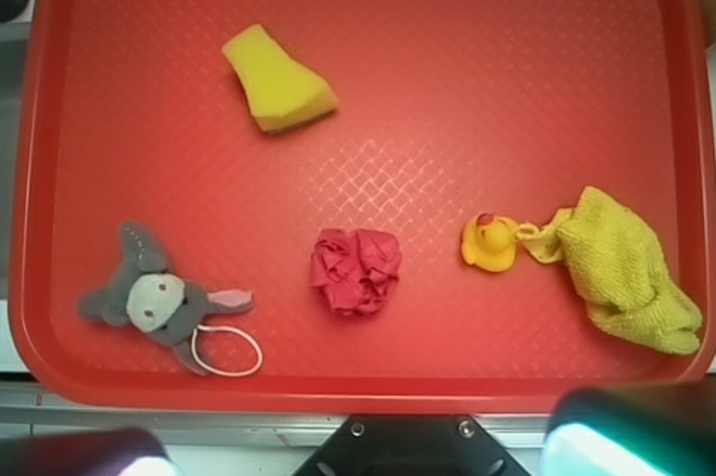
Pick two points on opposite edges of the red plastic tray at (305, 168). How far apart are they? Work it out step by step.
True size ≈ 41.9 cm
Endpoints: (17, 168), (713, 168)
Size in the image = 713 - 17 = 696 px
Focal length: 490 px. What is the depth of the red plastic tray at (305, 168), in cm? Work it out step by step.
Depth = focal length × true size / size in the image = 490 × 41.9 / 696 = 29.5 cm
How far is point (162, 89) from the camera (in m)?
0.299
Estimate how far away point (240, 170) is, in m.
0.297
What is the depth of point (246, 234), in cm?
29.4
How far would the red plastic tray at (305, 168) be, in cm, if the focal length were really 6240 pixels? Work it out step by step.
Depth = focal length × true size / size in the image = 6240 × 41.9 / 696 = 375.7 cm
